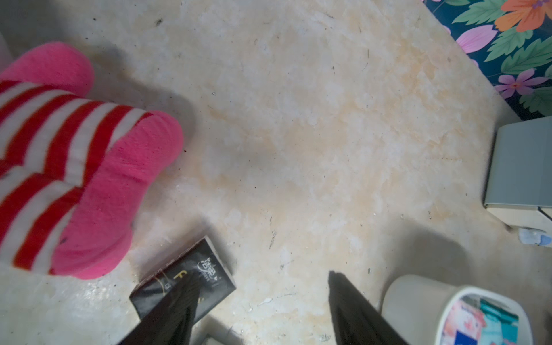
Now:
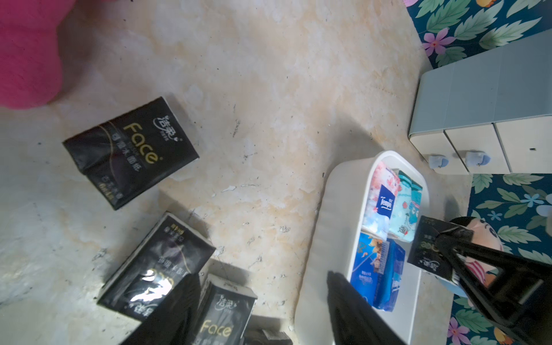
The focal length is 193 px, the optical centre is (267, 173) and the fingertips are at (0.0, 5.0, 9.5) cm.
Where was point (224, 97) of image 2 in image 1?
[261, 213]
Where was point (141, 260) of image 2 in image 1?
out of view
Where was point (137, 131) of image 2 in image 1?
[184, 277]
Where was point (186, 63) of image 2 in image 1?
[227, 190]
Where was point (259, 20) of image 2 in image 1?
[295, 130]
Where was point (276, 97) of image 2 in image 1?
[313, 199]
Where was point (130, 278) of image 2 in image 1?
out of view
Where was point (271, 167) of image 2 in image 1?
[308, 273]
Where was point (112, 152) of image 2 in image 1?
[164, 298]
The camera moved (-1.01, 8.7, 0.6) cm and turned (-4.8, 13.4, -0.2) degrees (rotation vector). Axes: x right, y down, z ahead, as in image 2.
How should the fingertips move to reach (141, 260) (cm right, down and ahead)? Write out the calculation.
In image 1: out of view, so can't triangulate
Estimated depth ≈ 12.8 cm
Right of the camera ≈ -8.4 cm
Down from the camera ≈ 5.4 cm
From the fingertips = (right, down, depth) − fingertips = (-8.4, 5.4, 12.8) − (0.0, 5.0, 9.5) = (-8.4, 0.4, 3.3) cm
Between the fingers? no
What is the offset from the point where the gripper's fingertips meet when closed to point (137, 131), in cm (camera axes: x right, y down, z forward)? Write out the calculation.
In image 1: (184, 277)
Lens distortion: small
Without the rotation = (184, 277) rotated by (4.8, -13.4, 0.2) degrees = (128, 269)
Disparity in y = 269 − 131 = 138 px
Pixels from centre = 269 − 173 = 96 px
Depth = (focal length × move down − pixels from centre × move ahead) / disparity = (193 × 8.7 − 96 × 0.6) / 138 = (1679.1 − 57.6) / 138 = 1621.5 / 138 = 11.8 cm
Right of the camera = (x − centre x) × depth / focal length = (137 − 267) × 11.8 / 193 = -7.9 cm
Down from the camera = (y − centre y) × depth / focal length = (131 − 173) × 11.8 / 193 = -2.6 cm
From the fingertips = (right, down, depth) − fingertips = (-7.9, -2.6, 11.8) − (0.0, 5.0, 9.5) = (-7.9, -7.6, 2.3) cm
Between the fingers? no
